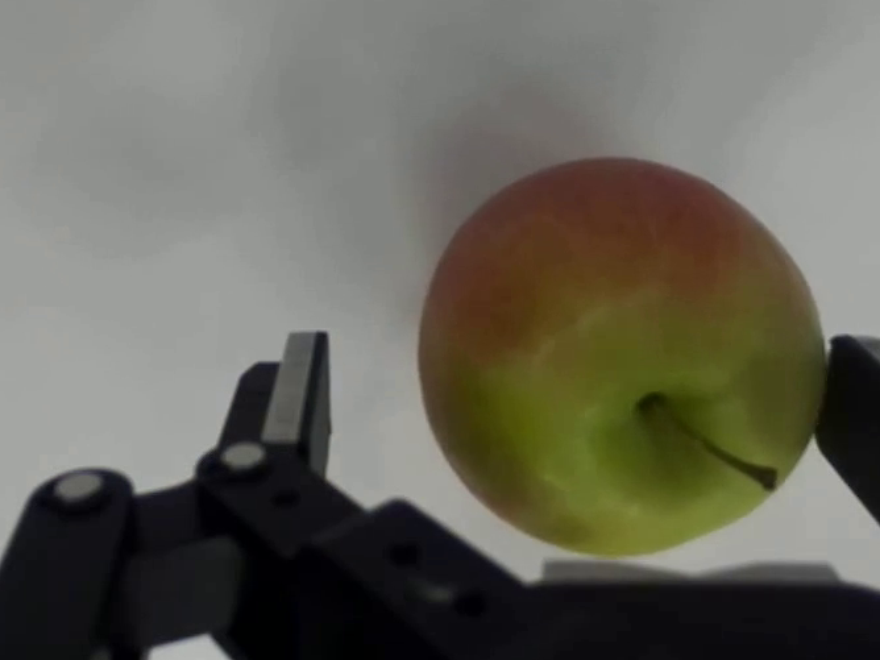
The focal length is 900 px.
Q: For a two-finger grasp, how wide is the apple?
A: approx. 6.3 cm
